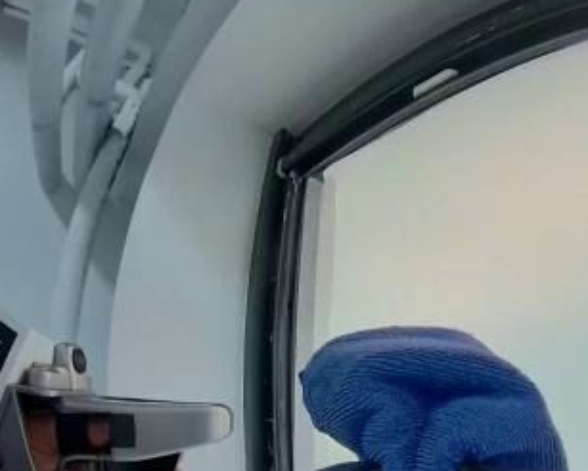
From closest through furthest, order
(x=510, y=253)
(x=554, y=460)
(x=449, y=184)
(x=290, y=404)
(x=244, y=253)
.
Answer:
(x=554, y=460) → (x=510, y=253) → (x=449, y=184) → (x=290, y=404) → (x=244, y=253)

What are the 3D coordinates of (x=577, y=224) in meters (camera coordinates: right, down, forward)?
(0.328, -0.036, 0.241)

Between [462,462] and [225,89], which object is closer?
[462,462]

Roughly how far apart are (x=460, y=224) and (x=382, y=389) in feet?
1.245

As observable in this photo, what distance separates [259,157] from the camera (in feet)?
2.615

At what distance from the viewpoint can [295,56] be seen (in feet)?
2.015

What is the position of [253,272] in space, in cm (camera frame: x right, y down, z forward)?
(-8.8, 7.8, 65.9)

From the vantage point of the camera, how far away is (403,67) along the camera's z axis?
1.569 feet

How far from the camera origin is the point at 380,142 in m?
0.628

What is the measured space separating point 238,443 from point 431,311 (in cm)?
47.0

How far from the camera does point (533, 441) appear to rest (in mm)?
57

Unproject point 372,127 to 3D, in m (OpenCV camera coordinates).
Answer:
(0.134, -0.208, 0.542)

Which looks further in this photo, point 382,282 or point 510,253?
point 382,282

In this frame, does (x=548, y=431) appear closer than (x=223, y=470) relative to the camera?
Yes

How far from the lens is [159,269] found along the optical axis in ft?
1.909

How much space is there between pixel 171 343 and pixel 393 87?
59.8 centimetres

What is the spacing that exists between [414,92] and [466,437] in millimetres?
516

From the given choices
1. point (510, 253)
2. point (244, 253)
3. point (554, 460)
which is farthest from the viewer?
point (244, 253)

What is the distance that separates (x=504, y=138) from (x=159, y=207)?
631 millimetres

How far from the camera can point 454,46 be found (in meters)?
0.390

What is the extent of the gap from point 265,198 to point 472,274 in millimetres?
514

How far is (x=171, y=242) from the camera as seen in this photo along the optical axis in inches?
24.06

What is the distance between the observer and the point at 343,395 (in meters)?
0.093
